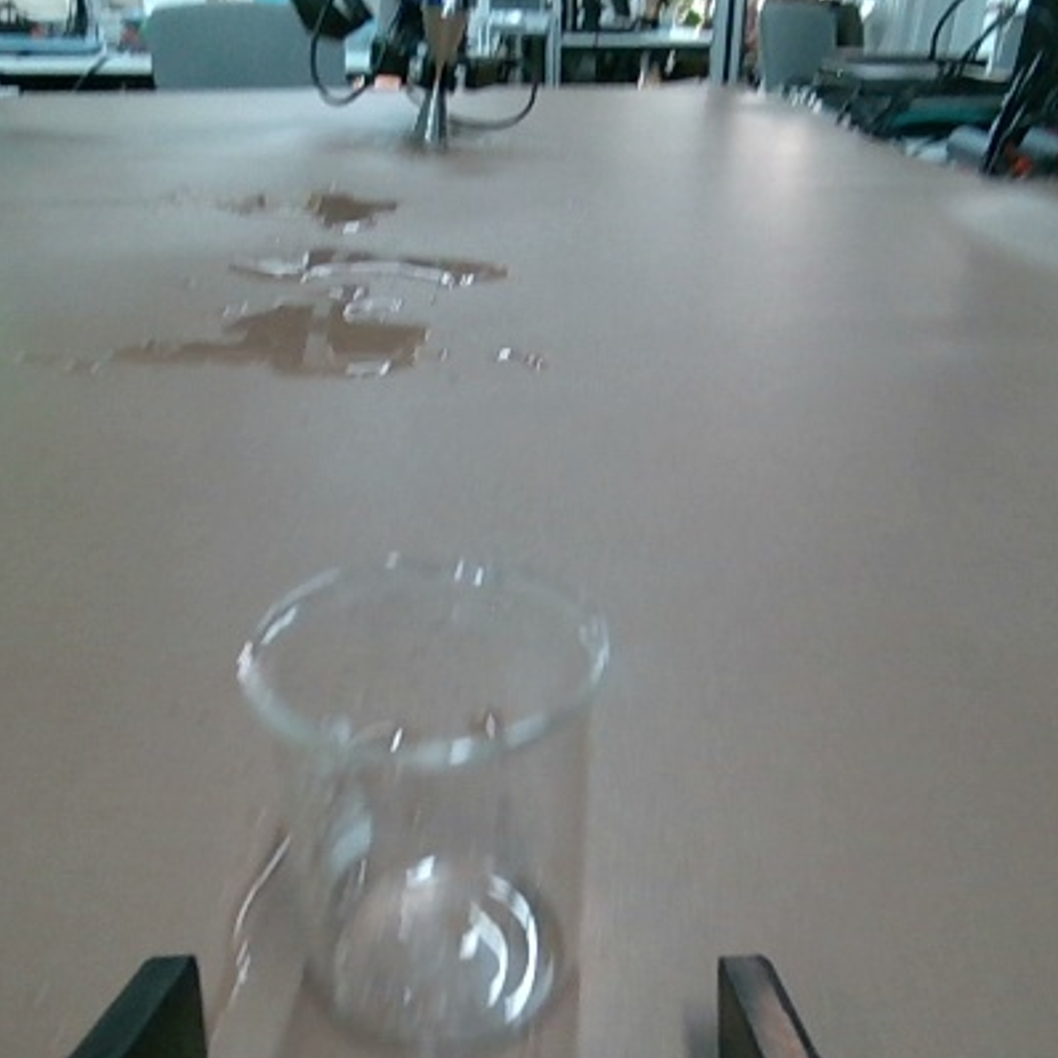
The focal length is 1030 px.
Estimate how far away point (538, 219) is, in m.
0.70
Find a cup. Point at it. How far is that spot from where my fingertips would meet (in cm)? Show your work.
Where the fingertips would meet: pixel (462, 982), depth ≈ 16.4 cm
Cup: pixel (421, 689), depth ≈ 23.7 cm
Ahead = object depth - fingertip depth = 23.7 - 16.4 = 7.3 cm
Right of the fingertips ≈ -1.4 cm
Down from the fingertips ≈ -4.1 cm
Distance = √(ahead² + right² + down²) = √(7.3² + (-1.4)² + (-4.1)²) = 8.5 cm
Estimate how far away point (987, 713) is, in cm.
22.9
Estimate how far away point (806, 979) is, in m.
0.17
